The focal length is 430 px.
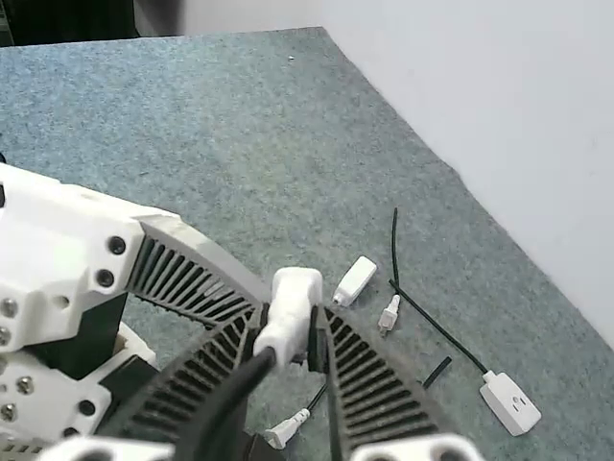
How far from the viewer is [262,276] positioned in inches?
17.27

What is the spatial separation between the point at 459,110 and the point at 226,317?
0.539m

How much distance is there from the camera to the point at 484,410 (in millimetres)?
410

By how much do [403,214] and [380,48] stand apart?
0.299 metres

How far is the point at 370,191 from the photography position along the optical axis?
0.550m

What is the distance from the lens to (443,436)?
7.3 centimetres

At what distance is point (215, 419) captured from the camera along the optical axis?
0.076 metres

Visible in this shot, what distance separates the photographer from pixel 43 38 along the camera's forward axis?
1264mm

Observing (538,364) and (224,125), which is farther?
(224,125)

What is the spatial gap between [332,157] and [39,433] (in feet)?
1.585

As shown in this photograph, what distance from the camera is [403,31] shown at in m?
0.634

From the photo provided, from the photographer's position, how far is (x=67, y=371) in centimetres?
13.1

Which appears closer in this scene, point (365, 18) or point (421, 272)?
point (421, 272)

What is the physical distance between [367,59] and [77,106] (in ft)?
1.428

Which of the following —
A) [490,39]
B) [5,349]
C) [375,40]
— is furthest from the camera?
[375,40]

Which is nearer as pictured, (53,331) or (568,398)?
(53,331)

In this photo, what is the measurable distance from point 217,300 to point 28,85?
1.739ft

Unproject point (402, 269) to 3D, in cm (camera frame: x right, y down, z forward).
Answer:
(9.7, 4.3, 48.9)

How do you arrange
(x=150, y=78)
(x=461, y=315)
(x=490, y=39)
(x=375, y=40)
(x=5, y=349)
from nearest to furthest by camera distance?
(x=5, y=349)
(x=461, y=315)
(x=490, y=39)
(x=150, y=78)
(x=375, y=40)

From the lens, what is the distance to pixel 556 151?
0.493 metres

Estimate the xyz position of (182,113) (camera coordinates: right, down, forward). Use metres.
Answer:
(-0.170, -0.149, 0.553)

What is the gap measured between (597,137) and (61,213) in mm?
504

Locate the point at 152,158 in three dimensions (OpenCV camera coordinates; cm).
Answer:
(-18.8, -8.2, 49.6)
